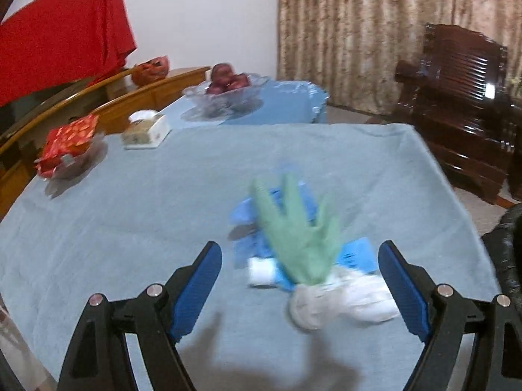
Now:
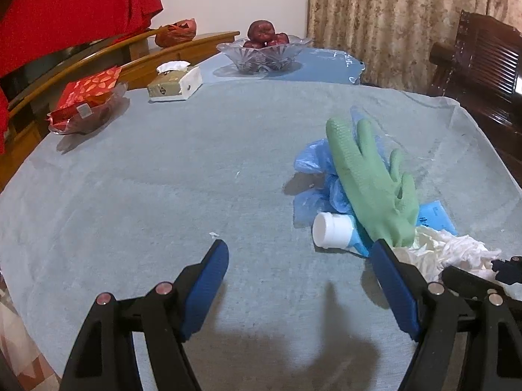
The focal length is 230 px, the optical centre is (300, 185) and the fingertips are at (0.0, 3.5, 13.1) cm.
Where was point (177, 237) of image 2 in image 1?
[148, 277]
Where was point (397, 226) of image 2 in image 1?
[308, 268]
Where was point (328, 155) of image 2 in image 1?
[255, 209]
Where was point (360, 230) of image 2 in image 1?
[283, 270]
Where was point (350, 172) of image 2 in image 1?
[269, 224]
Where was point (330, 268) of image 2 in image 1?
[260, 301]
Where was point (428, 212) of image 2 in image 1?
[355, 248]
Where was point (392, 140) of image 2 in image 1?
[333, 178]
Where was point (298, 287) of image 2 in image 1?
[233, 316]
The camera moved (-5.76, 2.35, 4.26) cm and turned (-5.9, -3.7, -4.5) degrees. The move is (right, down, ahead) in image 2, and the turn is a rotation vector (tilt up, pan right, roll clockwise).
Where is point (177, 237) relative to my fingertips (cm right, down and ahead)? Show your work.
In image 1: (148, 277)
Lens distortion: too large to triangulate
Estimated depth ≈ 18.9 cm
Right of the camera ≈ -11.5 cm
Down from the camera ≈ 4.9 cm
From the fingertips = (right, down, depth) − fingertips = (-11.5, 4.9, 18.9) − (0.0, 3.5, 13.1) = (-11.5, 1.4, 5.8) cm
If I closed now, would that point be between the fingertips? no
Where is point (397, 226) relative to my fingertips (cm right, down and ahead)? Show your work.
In image 1: (308, 268)
Lens distortion: too large to triangulate
Estimated depth ≈ 16.0 cm
Right of the camera ≈ 7.3 cm
Down from the camera ≈ 3.1 cm
From the fingertips = (right, down, depth) − fingertips = (7.3, 3.1, 16.0) − (0.0, 3.5, 13.1) = (7.3, -0.4, 2.9) cm
If I closed now, would that point be between the fingertips? no
